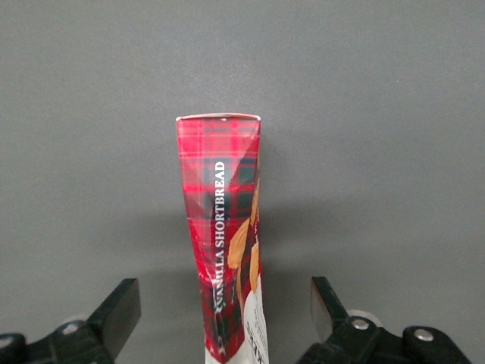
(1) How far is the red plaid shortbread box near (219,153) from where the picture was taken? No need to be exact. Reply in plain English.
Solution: Somewhere near 137 mm.
